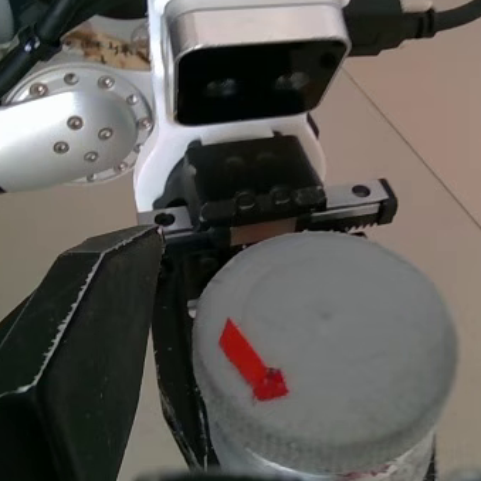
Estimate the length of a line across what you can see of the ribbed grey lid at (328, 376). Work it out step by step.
True size ≈ 4.5 cm
Opposite edges: (195, 376), (454, 376)
Size in pixels = 454 - 195 = 259 px
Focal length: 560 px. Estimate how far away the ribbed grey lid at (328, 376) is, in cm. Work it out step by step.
Distance from the camera = focal length · true size / size in pixels = 560 · 4.5 / 259 = 9.7 cm
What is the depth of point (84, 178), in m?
0.232
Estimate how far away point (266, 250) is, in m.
0.118
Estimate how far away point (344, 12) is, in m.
0.141
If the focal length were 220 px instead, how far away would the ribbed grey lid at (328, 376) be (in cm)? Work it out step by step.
Distance from the camera = focal length · true size / size in pixels = 220 · 4.5 / 259 = 3.8 cm
